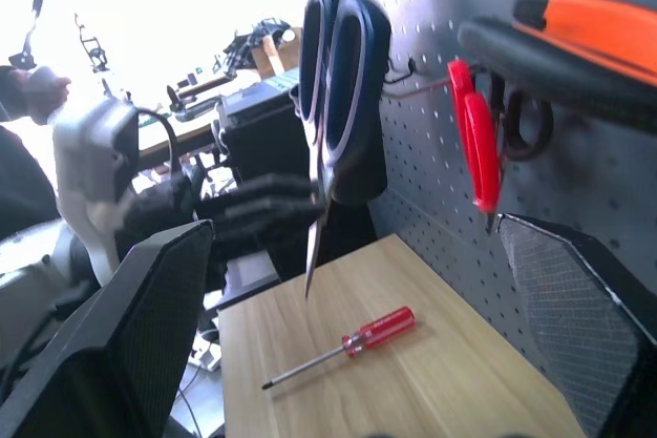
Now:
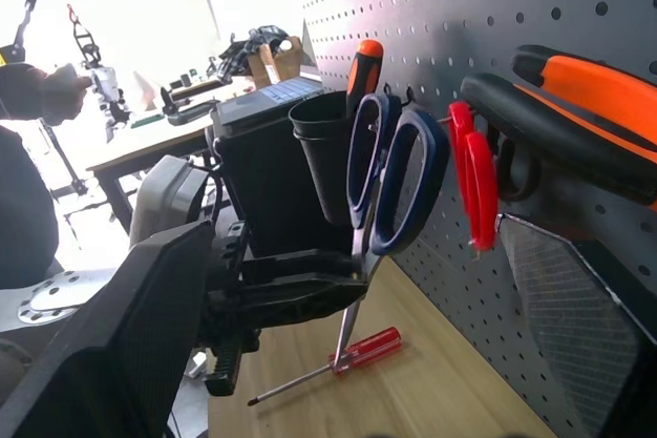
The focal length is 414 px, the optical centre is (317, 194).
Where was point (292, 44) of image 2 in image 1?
[295, 34]
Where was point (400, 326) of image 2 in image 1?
[413, 305]
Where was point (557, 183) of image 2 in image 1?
[566, 139]
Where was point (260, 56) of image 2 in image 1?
[264, 48]
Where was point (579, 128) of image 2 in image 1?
[584, 61]
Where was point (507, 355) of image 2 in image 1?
[522, 328]
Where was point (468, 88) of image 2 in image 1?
[465, 35]
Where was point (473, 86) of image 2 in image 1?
[470, 32]
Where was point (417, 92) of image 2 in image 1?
[419, 63]
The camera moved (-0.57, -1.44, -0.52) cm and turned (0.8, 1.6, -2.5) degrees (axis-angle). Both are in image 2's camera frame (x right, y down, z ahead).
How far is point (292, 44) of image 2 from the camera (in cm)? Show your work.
Same point in image 1: (295, 34)
Lens distortion: small
Corrected for the turn = (295, 34) rotated by (-0.8, -1.6, 2.5) degrees = (290, 39)
Parallax in y = 39 - 44 = -5 px, too small to triangulate
Depth ≈ 134.9 cm
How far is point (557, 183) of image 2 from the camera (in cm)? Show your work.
Same point in image 1: (566, 139)
Lens distortion: small
Corrected for the turn = (566, 139) rotated by (-0.8, -1.6, 2.5) degrees = (552, 156)
Parallax in y = 156 - 183 = -27 px
Pixels from centre = 156 - 194 = -38 px
Depth = (focal length * move down - pixels from centre * move ahead) / parallax = (414 * (-1.44) - (-38) * (-0.52)) / (-27) = (-596.16 - 19.76) / (-27) = -615.92 / (-27) = 22.8 cm
